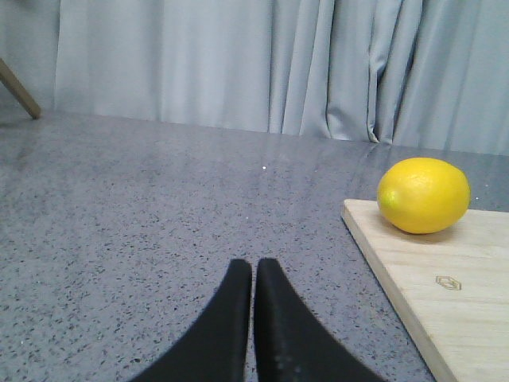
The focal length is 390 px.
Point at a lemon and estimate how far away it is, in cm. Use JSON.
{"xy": [423, 195], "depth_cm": 30.9}
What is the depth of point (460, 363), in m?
0.204
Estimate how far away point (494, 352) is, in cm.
21.4
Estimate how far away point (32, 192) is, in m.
0.379
